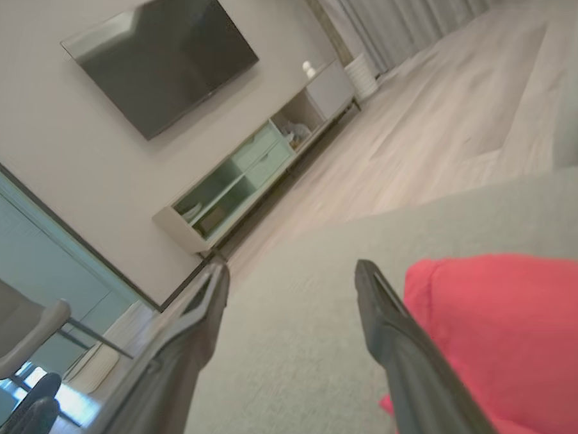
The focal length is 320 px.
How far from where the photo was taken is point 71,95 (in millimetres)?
1943

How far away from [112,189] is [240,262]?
961 millimetres

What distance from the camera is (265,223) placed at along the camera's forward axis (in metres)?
2.103

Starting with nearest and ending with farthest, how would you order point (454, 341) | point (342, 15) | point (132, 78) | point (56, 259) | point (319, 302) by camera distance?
point (454, 341)
point (319, 302)
point (132, 78)
point (56, 259)
point (342, 15)

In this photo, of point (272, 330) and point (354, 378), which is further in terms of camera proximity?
point (272, 330)

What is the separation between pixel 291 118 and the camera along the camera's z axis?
278.2 centimetres

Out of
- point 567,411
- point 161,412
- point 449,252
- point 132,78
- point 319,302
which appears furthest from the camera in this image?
point 132,78

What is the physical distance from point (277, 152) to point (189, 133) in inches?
25.34

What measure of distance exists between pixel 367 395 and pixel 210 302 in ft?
0.488

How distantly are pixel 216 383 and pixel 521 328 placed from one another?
0.952 ft

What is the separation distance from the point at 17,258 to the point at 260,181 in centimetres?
216.6

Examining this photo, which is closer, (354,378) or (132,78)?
(354,378)

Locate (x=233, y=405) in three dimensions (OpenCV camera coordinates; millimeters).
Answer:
(-50, 167, 264)

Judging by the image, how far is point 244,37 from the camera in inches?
105.90

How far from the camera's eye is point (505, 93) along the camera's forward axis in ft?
4.209

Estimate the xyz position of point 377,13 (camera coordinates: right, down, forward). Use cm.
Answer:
(88.6, -202.4, 328.9)

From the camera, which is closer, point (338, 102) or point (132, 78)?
point (132, 78)

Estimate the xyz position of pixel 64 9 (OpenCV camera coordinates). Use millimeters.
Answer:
(-1383, -1278, 1980)

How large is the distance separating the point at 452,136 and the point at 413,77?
150.1cm

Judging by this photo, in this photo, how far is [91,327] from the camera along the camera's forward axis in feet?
8.774

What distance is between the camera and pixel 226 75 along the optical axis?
2.444 meters

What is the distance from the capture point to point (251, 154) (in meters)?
2.181

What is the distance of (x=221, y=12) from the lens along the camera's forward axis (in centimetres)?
250.1
